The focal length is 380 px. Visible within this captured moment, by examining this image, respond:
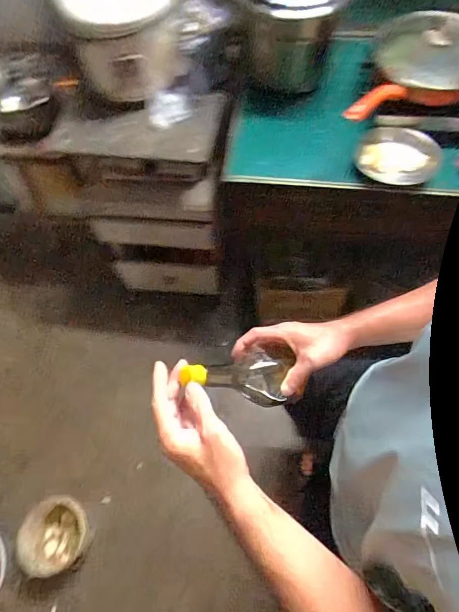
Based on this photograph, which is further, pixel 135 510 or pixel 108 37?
pixel 135 510

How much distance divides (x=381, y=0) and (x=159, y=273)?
1.186 metres

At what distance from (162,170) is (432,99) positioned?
770mm

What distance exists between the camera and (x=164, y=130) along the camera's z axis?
1031 mm

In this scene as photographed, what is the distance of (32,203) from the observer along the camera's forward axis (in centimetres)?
153.3

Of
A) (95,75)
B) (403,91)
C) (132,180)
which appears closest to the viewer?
(403,91)

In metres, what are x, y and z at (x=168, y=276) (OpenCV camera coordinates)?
(-0.253, -0.125, 1.572)

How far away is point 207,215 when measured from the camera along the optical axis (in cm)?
124.7

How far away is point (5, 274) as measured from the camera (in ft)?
6.061

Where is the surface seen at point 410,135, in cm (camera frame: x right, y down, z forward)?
(44.9, -42.3, 93.8)

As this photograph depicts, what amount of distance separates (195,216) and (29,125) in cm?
63.0

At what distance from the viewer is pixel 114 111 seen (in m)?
1.212

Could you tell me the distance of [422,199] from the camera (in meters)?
0.930

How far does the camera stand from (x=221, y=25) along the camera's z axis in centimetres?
103.8

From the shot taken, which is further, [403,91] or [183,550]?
[183,550]

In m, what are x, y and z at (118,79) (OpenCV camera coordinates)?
(-0.319, -0.651, 1.082)

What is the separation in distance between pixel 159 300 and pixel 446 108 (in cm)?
121.1

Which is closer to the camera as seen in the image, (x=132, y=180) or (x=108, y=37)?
(x=108, y=37)

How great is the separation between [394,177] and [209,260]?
0.754 metres

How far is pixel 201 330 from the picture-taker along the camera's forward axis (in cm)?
173.1

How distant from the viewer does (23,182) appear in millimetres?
1422

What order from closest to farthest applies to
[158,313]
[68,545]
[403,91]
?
[403,91], [68,545], [158,313]

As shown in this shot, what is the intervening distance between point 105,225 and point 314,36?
839 millimetres
